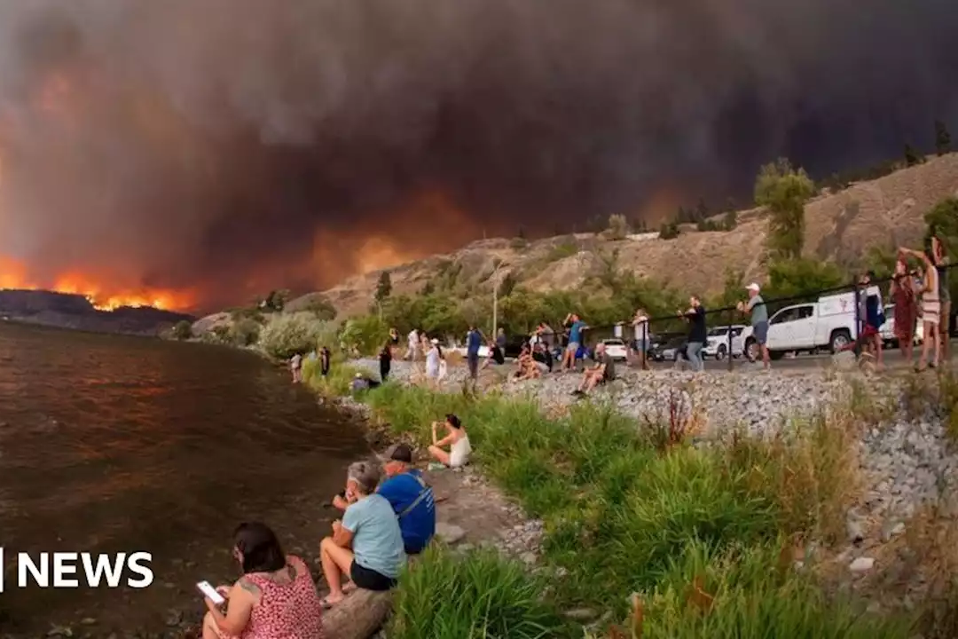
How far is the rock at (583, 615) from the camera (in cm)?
578.9
